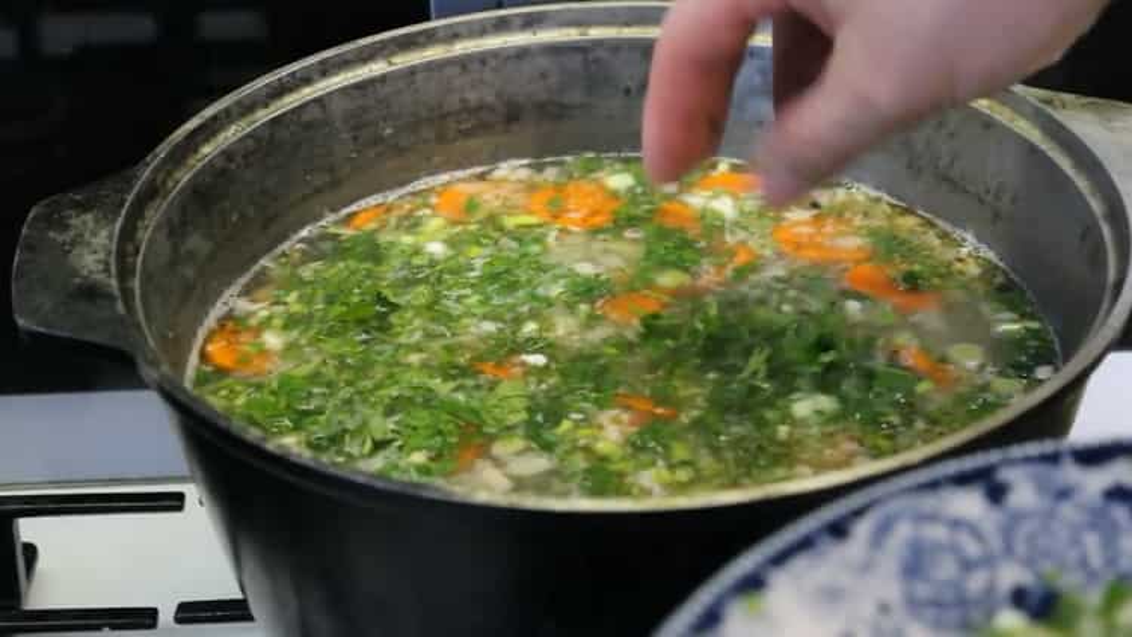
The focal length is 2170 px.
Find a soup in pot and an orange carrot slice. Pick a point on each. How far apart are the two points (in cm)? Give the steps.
Soup in pot: pixel (621, 331), depth ≈ 66.7 cm
Orange carrot slice: pixel (889, 289), depth ≈ 69.6 cm
Difference in the image plane ≈ 8.8 cm
Depth difference = 69.6 - 66.7 = 2.9 cm
Distance = √(difference in the image plane² + depth difference²) = √(8.8² + 2.9²) = 9.3 cm
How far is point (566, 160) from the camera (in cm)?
77.1
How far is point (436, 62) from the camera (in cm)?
72.2
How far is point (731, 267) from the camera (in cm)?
70.8
